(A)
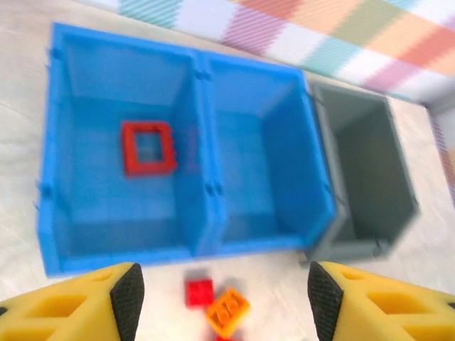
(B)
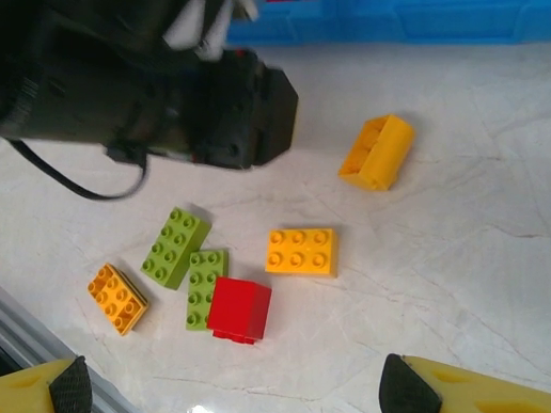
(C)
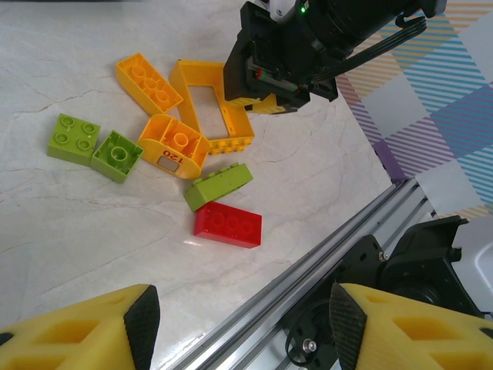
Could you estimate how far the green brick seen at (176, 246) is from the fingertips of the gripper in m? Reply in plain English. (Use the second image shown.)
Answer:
That's about 0.260m.
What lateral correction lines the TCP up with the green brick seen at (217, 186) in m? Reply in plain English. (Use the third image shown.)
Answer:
Should be 0.023m to the left.
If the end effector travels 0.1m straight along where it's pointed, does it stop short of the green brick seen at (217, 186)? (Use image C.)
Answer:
yes
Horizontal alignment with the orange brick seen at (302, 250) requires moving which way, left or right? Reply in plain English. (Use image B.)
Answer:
Right, I think.
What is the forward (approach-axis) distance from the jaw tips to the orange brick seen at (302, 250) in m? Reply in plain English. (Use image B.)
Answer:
About 0.189m.
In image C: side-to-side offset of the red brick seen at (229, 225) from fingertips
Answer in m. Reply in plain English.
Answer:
0.013m to the left, approximately.
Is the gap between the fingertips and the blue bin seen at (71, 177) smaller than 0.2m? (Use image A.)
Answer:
no
